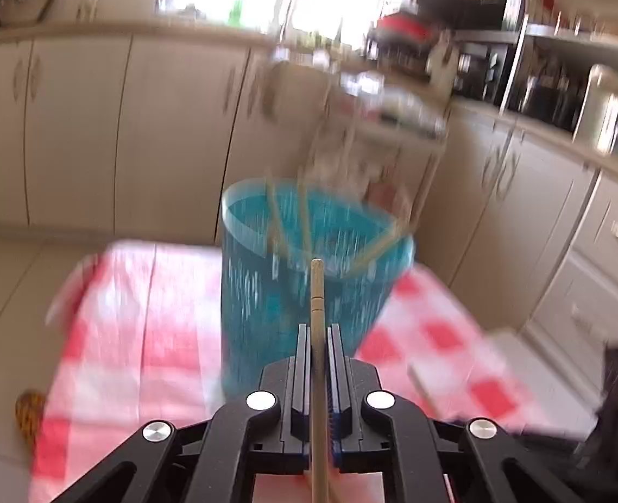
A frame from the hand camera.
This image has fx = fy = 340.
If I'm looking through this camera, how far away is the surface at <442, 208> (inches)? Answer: 44.8 in.
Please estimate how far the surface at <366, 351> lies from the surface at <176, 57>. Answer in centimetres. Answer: 94.2 cm.
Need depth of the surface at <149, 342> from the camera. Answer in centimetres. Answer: 28.2 cm.
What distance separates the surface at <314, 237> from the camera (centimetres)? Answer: 29.1 cm.
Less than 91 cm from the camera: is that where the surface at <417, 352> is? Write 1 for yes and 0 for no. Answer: 1
